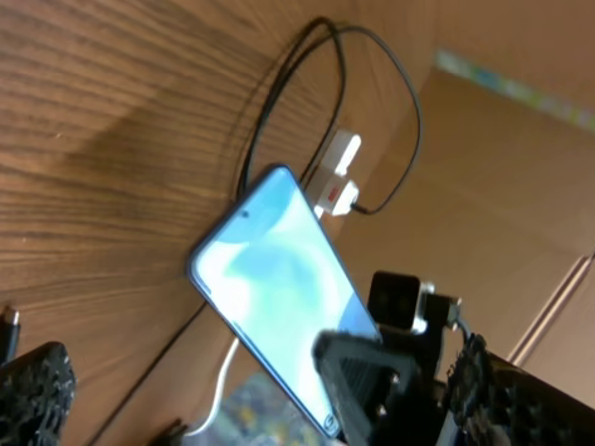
Question: After mirroring the image top-to-bottom, on which side of the gripper, left or right, would the white adapter sit?
Answer: right

Question: After mirroring the image top-to-bottom, which would appear higher, the phone or the white adapter?
Answer: the phone

Question: When rendering a z-buffer whose values increase with distance from the camera, which has the smaller value, the white adapter or the phone?
Answer: the phone

